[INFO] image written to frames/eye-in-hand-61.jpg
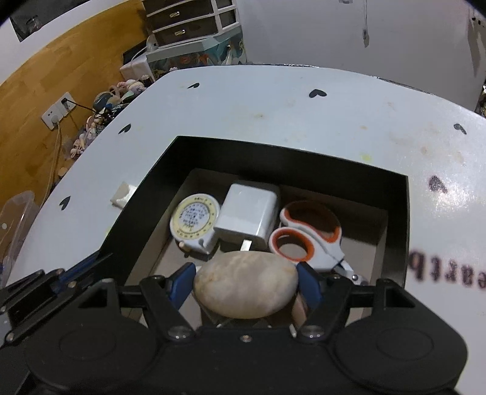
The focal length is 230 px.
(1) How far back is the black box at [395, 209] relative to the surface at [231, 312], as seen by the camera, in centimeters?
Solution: About 2.8cm further away.
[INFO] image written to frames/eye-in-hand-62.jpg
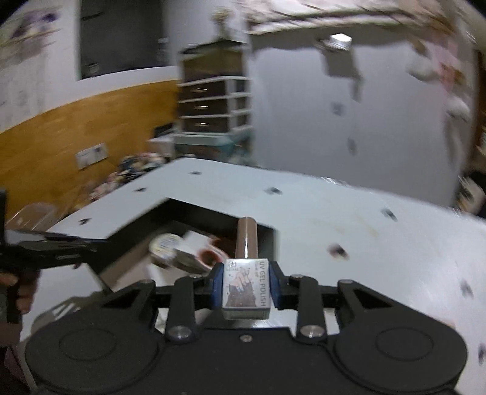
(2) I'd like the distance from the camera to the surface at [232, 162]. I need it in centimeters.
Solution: About 112.1cm from the camera.
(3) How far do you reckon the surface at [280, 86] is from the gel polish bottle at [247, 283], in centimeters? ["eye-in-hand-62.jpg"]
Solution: I'd say 111.9cm.
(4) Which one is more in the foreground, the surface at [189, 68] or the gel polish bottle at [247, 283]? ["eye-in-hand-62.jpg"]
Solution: The gel polish bottle at [247, 283] is closer to the camera.
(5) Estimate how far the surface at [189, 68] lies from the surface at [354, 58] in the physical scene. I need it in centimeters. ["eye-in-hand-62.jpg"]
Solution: Just about 81.5cm.
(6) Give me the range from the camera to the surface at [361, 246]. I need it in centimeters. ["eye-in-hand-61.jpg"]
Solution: Somewhere near 17.6cm.
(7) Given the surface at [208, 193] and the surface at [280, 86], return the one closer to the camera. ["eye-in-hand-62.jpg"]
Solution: The surface at [208, 193] is closer.
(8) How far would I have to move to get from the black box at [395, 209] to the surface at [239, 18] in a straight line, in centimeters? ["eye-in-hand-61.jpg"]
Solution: About 105.3cm.
